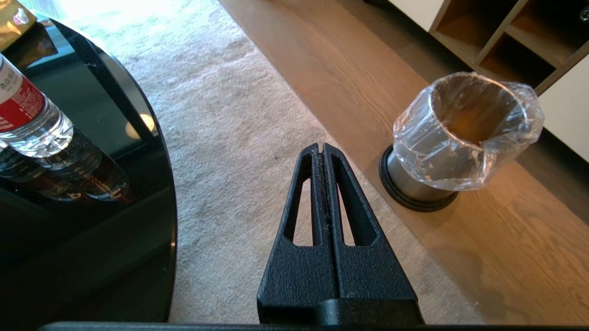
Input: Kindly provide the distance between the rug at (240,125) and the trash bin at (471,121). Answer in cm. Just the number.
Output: 62.0
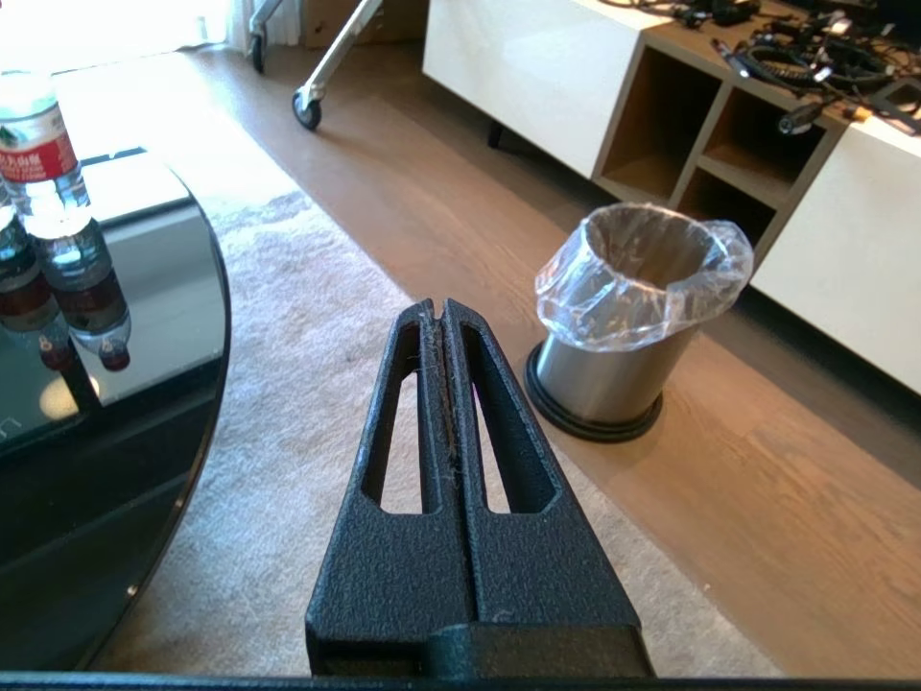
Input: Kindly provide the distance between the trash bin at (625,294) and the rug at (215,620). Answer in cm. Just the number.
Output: 64.7
